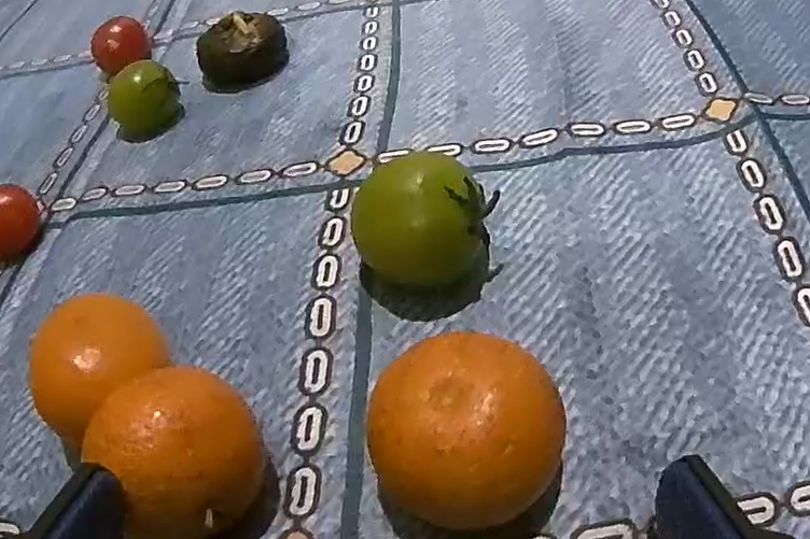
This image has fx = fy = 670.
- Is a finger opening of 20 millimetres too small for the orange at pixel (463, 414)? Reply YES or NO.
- YES
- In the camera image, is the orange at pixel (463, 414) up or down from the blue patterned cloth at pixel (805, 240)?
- Down
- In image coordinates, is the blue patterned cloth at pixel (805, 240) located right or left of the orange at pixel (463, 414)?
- Right
